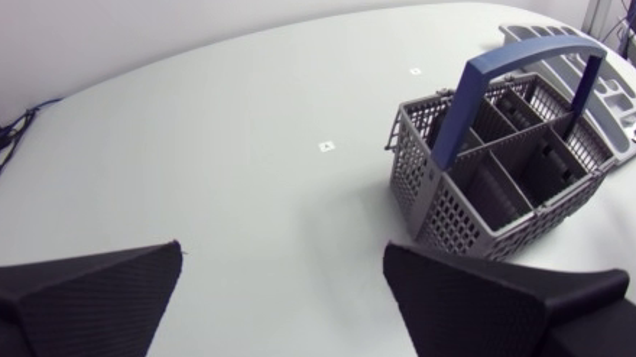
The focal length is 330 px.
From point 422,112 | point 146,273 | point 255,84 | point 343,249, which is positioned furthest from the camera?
point 255,84

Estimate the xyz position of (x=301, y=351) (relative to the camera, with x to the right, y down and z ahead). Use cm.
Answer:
(-1.2, 15.9, 27.0)

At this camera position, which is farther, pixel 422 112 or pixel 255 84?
pixel 255 84

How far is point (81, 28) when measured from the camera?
48.3 cm

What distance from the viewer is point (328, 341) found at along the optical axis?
27.6 cm

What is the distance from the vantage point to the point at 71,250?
0.332 metres

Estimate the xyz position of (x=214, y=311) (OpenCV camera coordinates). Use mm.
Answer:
(-100, 133, 295)

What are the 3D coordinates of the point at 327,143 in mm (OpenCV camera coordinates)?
(13, -45, 428)

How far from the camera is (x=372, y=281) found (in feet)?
1.023

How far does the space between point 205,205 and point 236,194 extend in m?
0.039

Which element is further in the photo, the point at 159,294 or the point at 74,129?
the point at 74,129

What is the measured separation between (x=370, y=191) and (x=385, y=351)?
0.181m

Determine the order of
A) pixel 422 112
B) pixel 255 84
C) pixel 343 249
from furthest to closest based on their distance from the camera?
pixel 255 84
pixel 343 249
pixel 422 112

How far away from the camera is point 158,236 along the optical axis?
34.8 centimetres

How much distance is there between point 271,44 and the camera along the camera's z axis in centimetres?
60.4

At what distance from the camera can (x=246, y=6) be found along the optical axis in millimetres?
604

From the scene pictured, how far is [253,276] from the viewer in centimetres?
31.8

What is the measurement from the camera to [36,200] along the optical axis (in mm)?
386

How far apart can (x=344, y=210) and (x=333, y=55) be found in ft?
1.064

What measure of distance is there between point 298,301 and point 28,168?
55.0 centimetres

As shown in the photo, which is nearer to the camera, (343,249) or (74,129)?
(343,249)

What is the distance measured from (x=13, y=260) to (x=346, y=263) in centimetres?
47.4

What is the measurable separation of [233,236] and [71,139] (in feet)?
1.298
